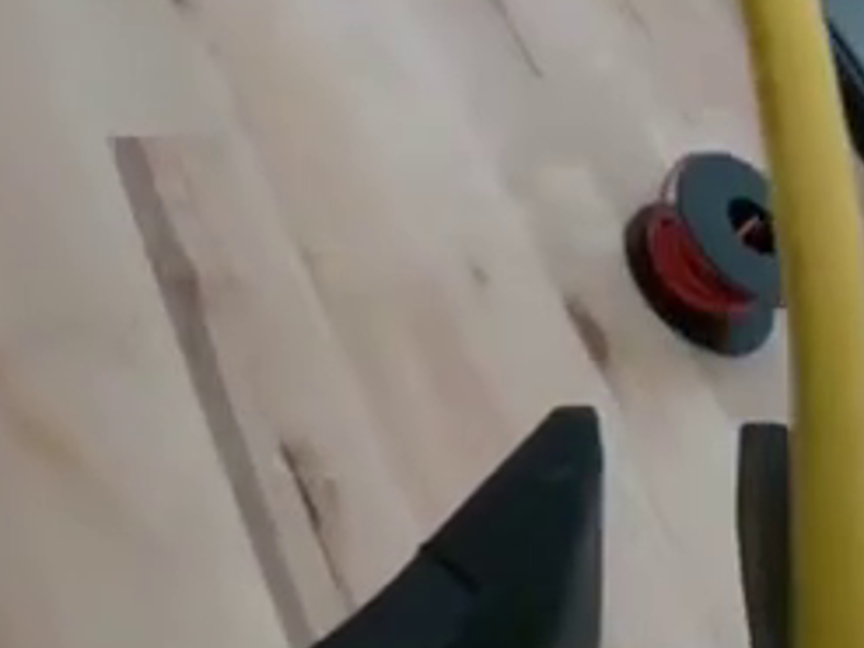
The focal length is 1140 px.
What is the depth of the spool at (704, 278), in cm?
40.7
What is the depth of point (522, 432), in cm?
33.8
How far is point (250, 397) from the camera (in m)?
0.29
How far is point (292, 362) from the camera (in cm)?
30.8
